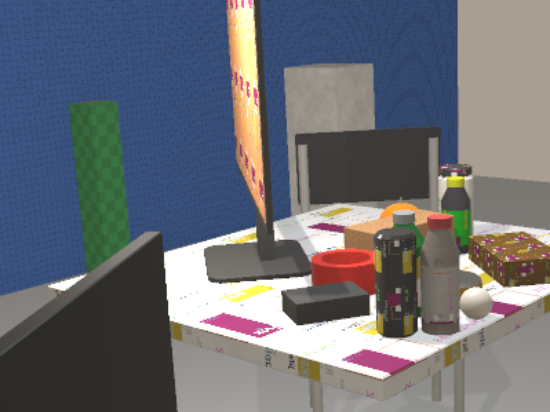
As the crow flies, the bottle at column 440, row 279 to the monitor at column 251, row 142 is 0.40 m.
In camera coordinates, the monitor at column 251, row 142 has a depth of 1.44 m.
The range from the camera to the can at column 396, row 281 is 1.18 m.
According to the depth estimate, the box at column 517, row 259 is 1.38 m from the camera.
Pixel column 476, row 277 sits 1.32 m from the camera.
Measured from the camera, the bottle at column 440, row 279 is 1.18 m away.
